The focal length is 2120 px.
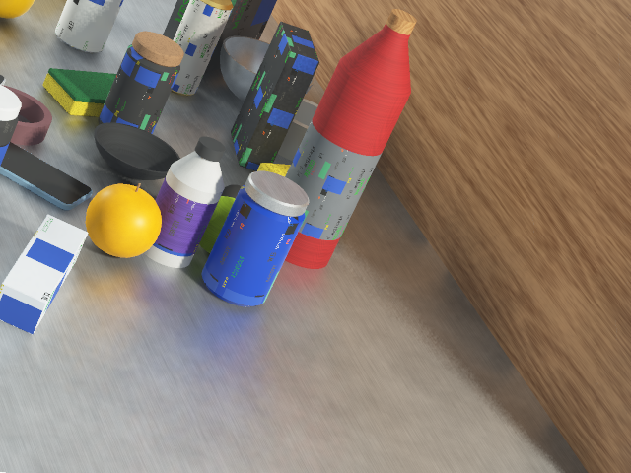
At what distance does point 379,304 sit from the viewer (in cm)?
242.6

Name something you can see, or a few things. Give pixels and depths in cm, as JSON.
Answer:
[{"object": "sponge", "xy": [79, 90], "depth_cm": 253.0}, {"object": "box", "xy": [39, 273], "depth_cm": 207.5}]

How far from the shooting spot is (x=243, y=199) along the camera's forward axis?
2236mm

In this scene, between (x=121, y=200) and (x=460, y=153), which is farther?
(x=460, y=153)

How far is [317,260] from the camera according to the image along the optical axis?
2.429 meters

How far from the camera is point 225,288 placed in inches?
89.06

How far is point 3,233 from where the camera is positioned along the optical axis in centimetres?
219.9

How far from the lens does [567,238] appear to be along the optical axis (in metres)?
2.387

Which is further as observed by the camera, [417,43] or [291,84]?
[417,43]

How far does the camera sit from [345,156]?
93.01 inches

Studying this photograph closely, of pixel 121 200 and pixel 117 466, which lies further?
pixel 121 200

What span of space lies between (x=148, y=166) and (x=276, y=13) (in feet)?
2.262

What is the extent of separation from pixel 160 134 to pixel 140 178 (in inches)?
6.50

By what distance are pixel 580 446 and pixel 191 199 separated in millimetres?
500

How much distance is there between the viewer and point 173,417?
79.64 inches

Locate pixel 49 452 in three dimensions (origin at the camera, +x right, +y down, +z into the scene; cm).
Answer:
(-23.6, 19.3, 188.3)

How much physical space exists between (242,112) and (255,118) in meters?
0.068

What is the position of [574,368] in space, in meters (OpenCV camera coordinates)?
(0.285, 0.145, 2.333)
